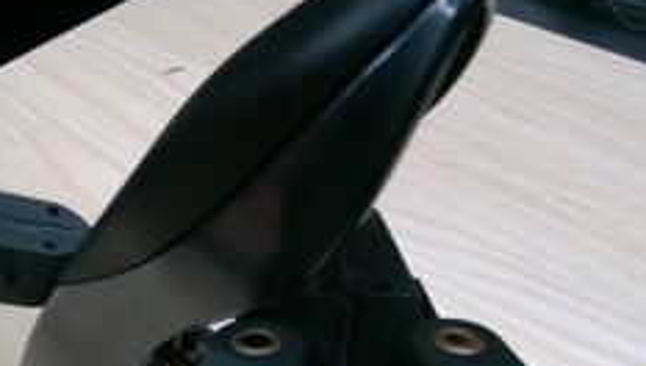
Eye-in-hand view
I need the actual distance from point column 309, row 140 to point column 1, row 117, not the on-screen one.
The real-world distance between point column 309, row 140 and point column 1, row 117 is approximately 40.1 centimetres.
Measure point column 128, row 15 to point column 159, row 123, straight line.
Measured point to point, point column 128, row 15 and point column 159, row 123 are 15.1 centimetres apart.
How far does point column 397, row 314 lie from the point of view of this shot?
From the lens, point column 397, row 314 is about 8.0 centimetres away.
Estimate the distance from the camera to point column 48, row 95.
The scene depth at point column 48, row 95 is 41.9 centimetres.
